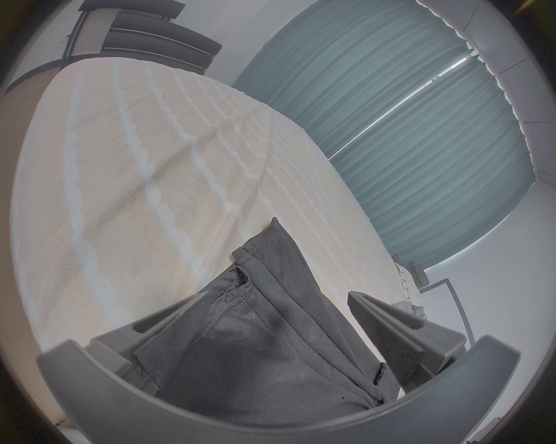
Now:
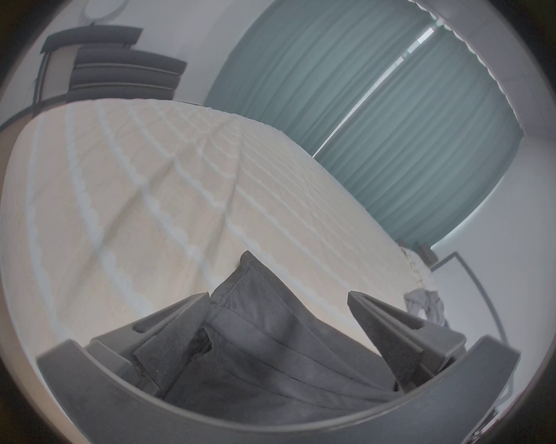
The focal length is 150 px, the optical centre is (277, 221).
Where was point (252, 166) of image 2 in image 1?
[278, 153]
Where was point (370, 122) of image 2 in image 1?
[388, 138]
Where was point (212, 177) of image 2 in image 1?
[247, 153]
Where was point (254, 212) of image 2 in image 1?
[279, 191]
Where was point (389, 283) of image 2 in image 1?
[380, 288]
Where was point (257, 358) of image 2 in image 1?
[275, 307]
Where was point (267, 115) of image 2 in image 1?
[291, 111]
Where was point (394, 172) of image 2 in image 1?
[403, 190]
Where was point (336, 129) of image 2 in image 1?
[355, 138]
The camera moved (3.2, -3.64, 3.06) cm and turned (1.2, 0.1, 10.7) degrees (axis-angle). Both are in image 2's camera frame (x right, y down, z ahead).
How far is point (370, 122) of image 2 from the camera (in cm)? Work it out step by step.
Same point in image 1: (388, 138)
Lens distortion: too large to triangulate
Estimated depth ≈ 107.5 cm
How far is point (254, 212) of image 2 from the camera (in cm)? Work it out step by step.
Same point in image 1: (279, 191)
Lens distortion: small
With the camera's turn undone = (279, 191) rotated by (-1.2, -0.1, -10.7) degrees = (273, 194)
Disparity in x = 273 − 254 = 19 px
Pixels from centre = 273 − 277 = -4 px
Depth = (focal length × move right − pixels from centre × move ahead) ÷ disparity = (150 × 3.2 − (-4) × 3.06) ÷ 19 = (480 − (-12.24)) ÷ 19 = 492.24 ÷ 19 = 25.9 cm
